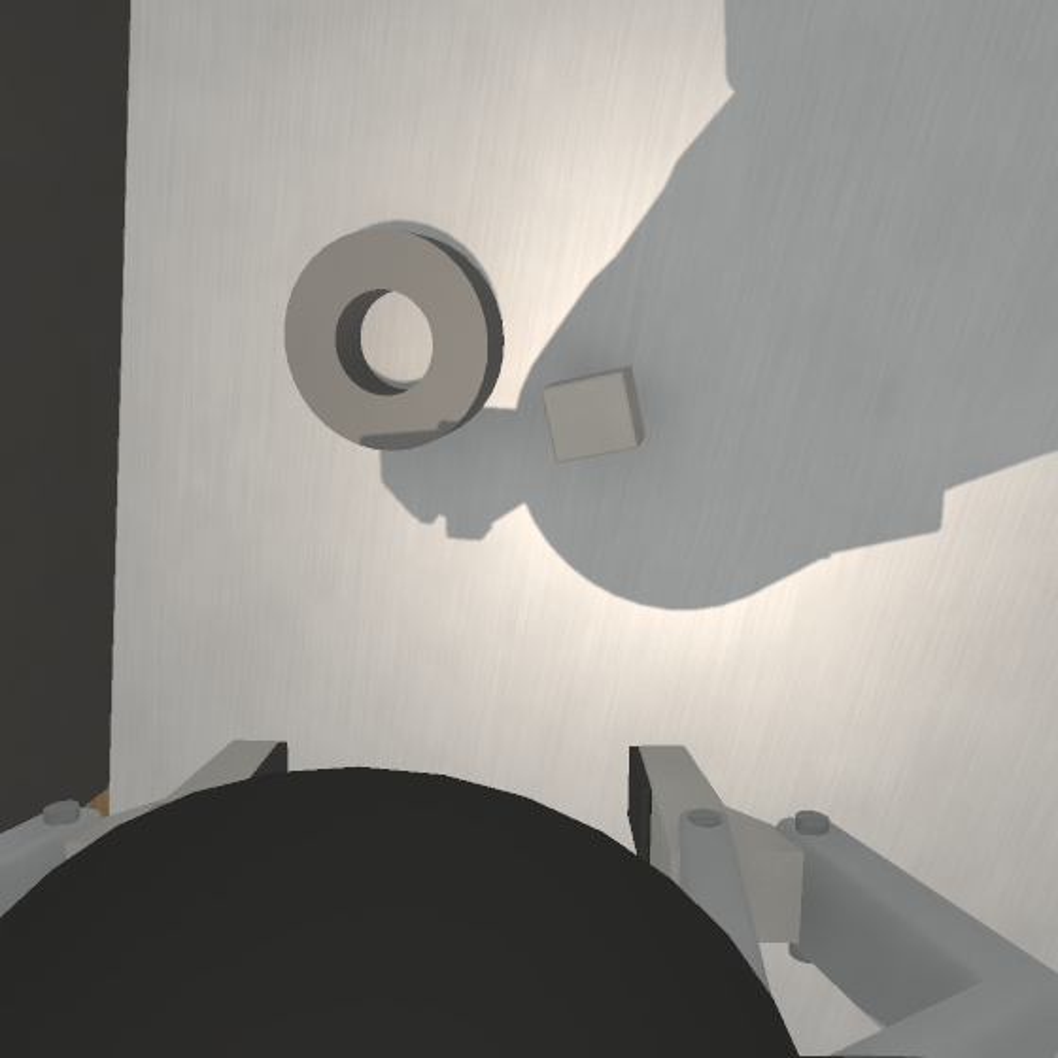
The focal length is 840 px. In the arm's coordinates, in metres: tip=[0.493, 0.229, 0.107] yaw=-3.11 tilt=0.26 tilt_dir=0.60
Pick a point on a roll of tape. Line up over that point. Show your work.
Roll of tape: at (341, 358)
Where the gripper would land: (584, 560)
Error right in the image ≈ -0.076 m
Error up in the image ≈ 0.065 m
Image right, in the arm's axes = (cos(yaw), sin(yaw)) = (cos(-3.11), sin(-3.11)) = (-1.000, -0.032)
Image up, in the arm's axes = (-sin(yaw), cos(yaw)) = (0.032, -1.000)
Move = error right × image right + error up × image up = -0.076 × (-1.000, -0.032) + 0.065 × (0.032, -1.000) = (0.078, -0.063) m
New position = tip + move = (0.493, 0.229) + (0.078, -0.063) = (0.571, 0.166) m
Distance to move = √(0.078² + (-0.063)²) = 0.100 m
Lined up to begin with (within 0.02 m)? 0.100 ≥ 0.02, so no
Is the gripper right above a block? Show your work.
Block: at (594, 414)
Where the gripper would land: (584, 560)
Error right in the image ≈ 0.006 m
Error up in the image ≈ 0.052 m
Image right, in the arm's axes = (cos(yaw), sin(yaw)) = (cos(-3.11), sin(-3.11)) = (-1.000, -0.032)
Image up, in the arm's axes = (-sin(yaw), cos(yaw)) = (0.032, -1.000)
Move = error right × image right + error up × image up = 0.006 × (-1.000, -0.032) + 0.052 × (0.032, -1.000) = (-0.004, -0.052) m
New position = tip + move = (0.493, 0.229) + (-0.004, -0.052) = (0.489, 0.177) m
Distance to move = √((-0.004)² + (-0.052)²) = 0.052 m
Lined up (within 0.02 m)? 0.052 ≥ 0.02, so no
